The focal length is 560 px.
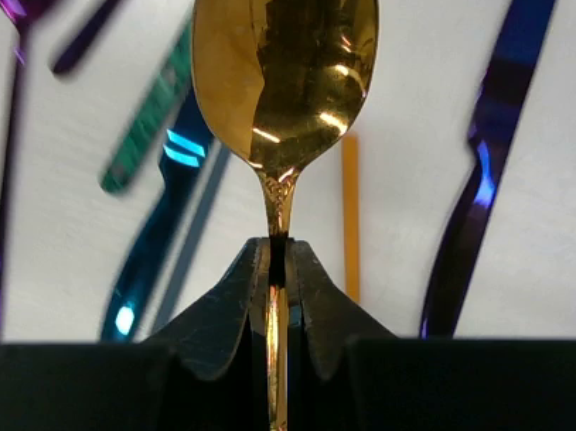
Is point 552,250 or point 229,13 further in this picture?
point 552,250

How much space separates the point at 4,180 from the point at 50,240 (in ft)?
0.110

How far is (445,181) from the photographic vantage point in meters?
0.239

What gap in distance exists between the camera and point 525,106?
23.3cm

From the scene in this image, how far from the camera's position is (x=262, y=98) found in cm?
12.4

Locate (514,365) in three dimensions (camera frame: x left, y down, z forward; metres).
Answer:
(-0.013, 0.009, 0.034)

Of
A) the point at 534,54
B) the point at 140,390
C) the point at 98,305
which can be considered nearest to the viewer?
the point at 140,390

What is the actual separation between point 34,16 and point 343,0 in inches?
6.35

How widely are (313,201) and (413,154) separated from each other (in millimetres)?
47

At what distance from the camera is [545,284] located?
24.5 centimetres

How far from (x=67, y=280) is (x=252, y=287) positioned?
168mm

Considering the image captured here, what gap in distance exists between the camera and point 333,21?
0.388 ft

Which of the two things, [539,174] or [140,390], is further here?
[539,174]

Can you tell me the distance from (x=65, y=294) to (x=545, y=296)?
212 mm

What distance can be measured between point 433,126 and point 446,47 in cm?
3.3

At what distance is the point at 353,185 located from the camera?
239 mm

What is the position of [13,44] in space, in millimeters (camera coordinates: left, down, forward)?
(120, -74, 234)

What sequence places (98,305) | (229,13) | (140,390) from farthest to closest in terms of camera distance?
(98,305), (229,13), (140,390)

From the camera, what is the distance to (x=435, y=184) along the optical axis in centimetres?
23.9

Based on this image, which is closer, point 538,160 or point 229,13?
point 229,13

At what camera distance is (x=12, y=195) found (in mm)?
245

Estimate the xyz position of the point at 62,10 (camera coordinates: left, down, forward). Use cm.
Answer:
(9.7, -8.8, 23.1)

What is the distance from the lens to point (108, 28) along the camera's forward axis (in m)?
0.232
